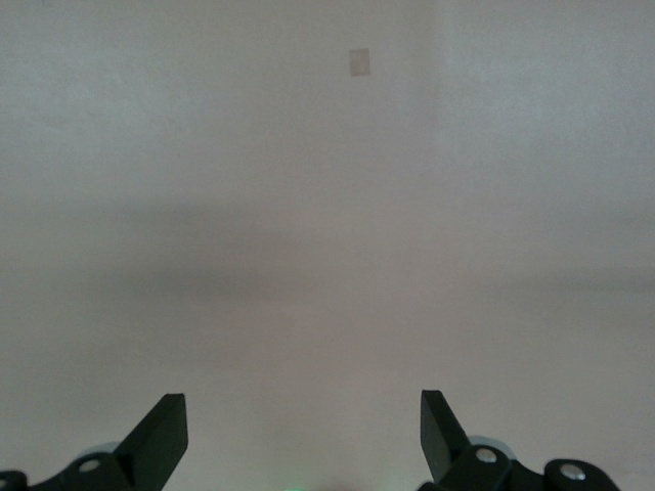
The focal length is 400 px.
Let me know the depth of the surface at (x=76, y=192).
Options: 1.085m | 0.513m
Answer: 0.513m
the depth at the surface at (x=526, y=347)?
Options: 0.555m | 0.780m | 1.095m | 0.395m
Answer: 0.555m
Is the surface at (x=125, y=474) nearer the camera than the surface at (x=261, y=426), or is it the reverse?
Options: the surface at (x=125, y=474) | the surface at (x=261, y=426)
Answer: the surface at (x=125, y=474)
What is the distance between the camera and the surface at (x=186, y=393)?
Options: 0.585m | 2.690m | 1.255m | 0.273m
Answer: 0.585m
The surface at (x=275, y=30) nearer to the lens than the surface at (x=465, y=287)?
Options: No | Yes
Answer: Yes
The surface at (x=526, y=347) from the surface at (x=275, y=30), distance?
Options: 0.529m | 0.246m | 0.114m
Answer: 0.529m
I want to know how far the surface at (x=76, y=192) is from the surface at (x=465, y=287).
Options: 1.567m | 0.911m | 0.307m | 0.529m
Answer: 0.529m
